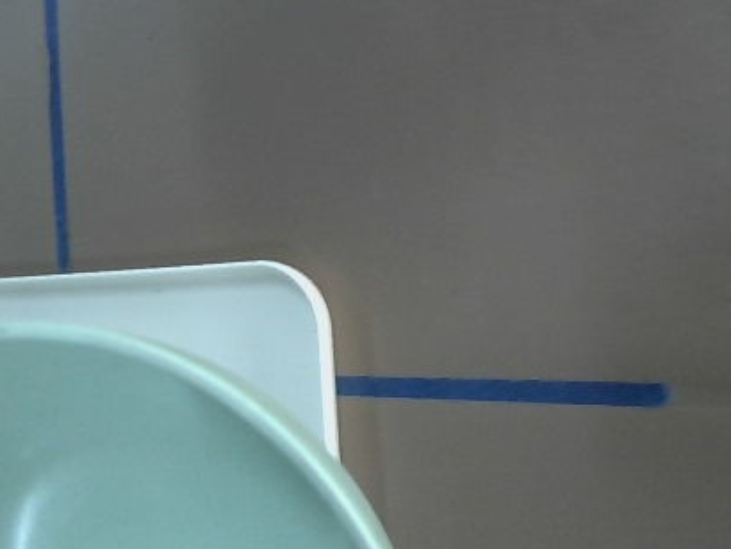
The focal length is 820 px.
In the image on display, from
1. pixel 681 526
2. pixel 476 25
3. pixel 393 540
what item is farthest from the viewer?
pixel 393 540

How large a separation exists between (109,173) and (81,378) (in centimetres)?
29.5

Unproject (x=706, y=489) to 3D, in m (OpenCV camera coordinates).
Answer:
(0.131, 0.082, 0.323)

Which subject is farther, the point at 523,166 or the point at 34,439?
the point at 523,166

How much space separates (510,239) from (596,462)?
97 mm

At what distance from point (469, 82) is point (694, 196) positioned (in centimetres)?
10.5

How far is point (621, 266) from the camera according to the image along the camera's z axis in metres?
0.334

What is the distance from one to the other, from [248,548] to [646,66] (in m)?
0.244

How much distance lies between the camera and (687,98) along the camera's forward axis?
321 millimetres

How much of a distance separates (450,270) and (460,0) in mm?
119

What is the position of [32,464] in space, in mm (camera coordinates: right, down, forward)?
(-77, 44, 190)

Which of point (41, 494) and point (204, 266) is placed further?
point (204, 266)

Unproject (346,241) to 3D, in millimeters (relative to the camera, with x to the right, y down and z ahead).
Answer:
(-9, -16, 390)

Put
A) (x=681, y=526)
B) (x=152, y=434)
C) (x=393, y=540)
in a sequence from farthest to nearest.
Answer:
1. (x=393, y=540)
2. (x=681, y=526)
3. (x=152, y=434)

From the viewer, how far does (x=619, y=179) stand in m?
0.333

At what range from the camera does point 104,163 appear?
45.8cm

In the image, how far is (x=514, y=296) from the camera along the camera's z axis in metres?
0.354

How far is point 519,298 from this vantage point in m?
0.353

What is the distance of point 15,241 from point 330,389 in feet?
0.760

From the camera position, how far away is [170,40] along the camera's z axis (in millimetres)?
434

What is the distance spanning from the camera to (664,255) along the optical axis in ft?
1.072

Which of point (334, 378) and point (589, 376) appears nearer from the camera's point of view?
point (589, 376)

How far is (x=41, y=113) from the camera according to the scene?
1.573 feet
